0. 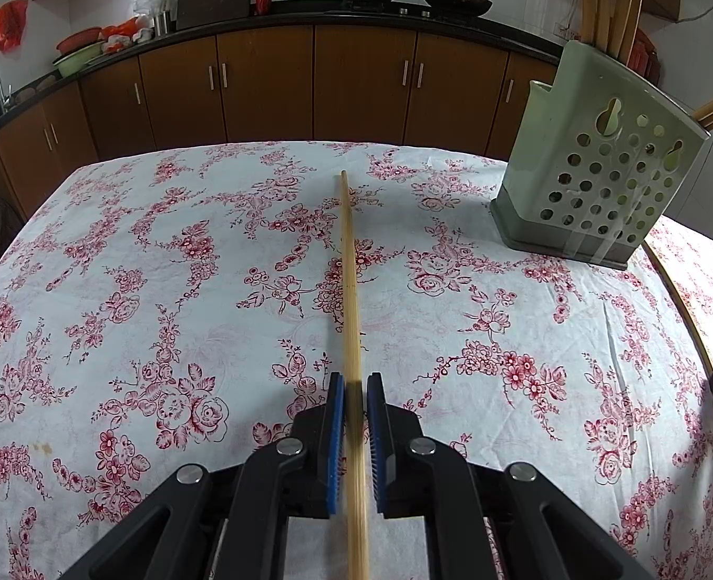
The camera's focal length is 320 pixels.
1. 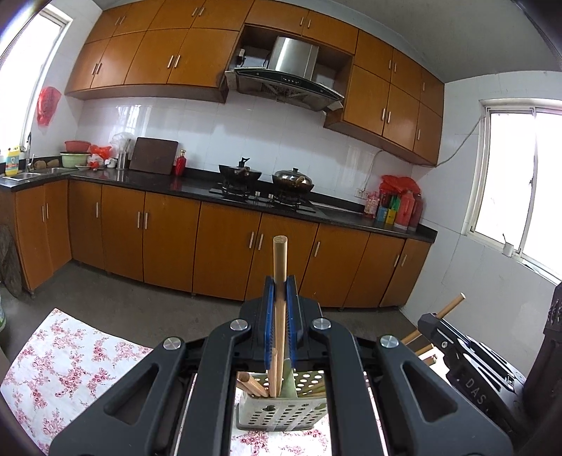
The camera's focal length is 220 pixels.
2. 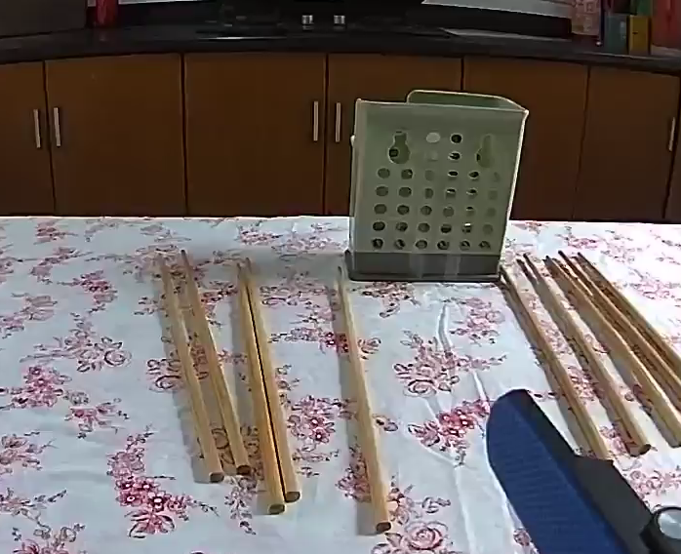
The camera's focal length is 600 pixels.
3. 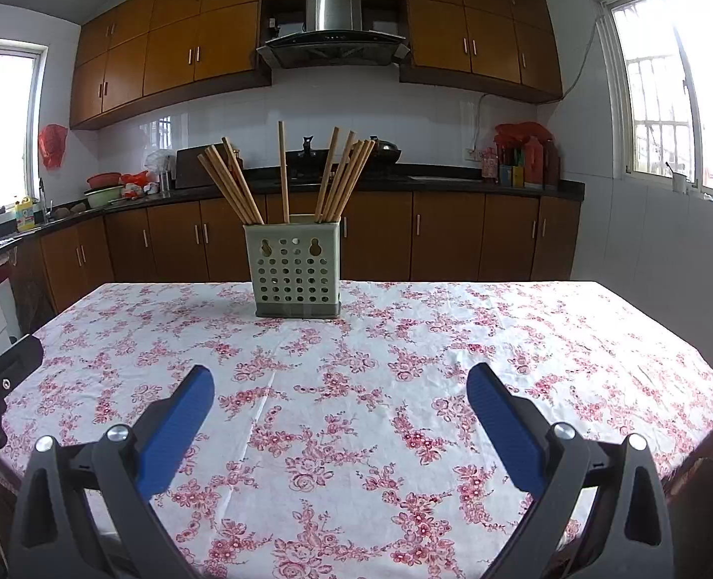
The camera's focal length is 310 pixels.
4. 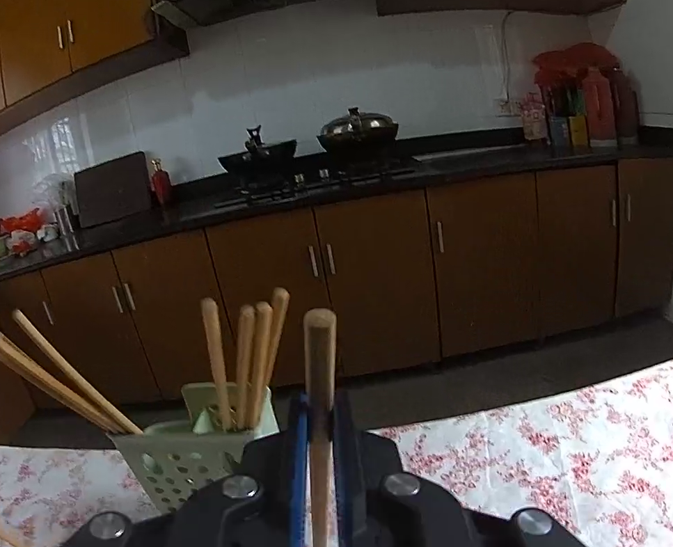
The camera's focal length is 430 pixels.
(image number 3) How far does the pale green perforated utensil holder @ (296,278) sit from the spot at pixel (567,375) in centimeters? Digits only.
38.8
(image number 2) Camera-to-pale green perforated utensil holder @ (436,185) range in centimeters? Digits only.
45.4
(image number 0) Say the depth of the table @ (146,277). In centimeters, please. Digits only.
16.2
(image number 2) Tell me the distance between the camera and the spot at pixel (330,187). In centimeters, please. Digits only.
165.2
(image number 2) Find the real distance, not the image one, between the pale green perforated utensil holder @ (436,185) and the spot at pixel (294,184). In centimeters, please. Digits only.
120.8
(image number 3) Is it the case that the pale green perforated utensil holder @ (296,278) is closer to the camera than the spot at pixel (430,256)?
yes
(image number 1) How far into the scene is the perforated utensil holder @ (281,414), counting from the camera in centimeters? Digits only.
20.8
